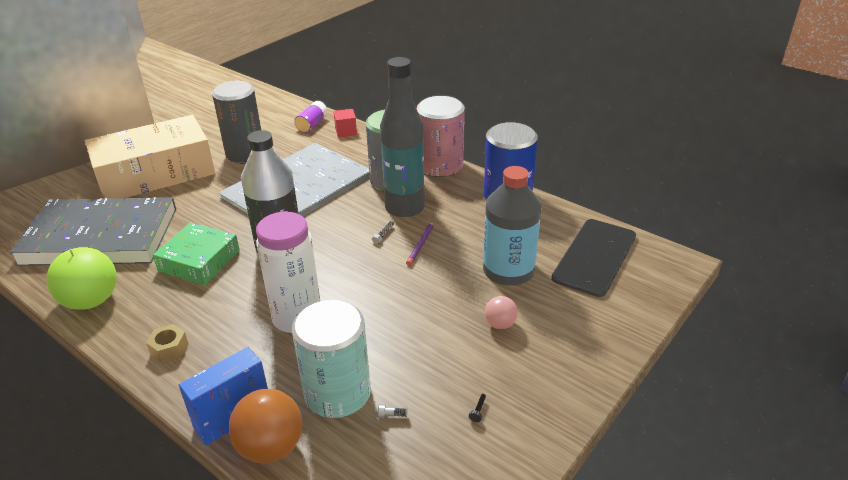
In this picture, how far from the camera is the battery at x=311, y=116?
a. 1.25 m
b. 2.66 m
a.
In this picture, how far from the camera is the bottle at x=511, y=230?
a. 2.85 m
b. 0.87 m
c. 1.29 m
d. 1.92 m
b.
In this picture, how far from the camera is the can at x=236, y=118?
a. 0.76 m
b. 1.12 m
b.
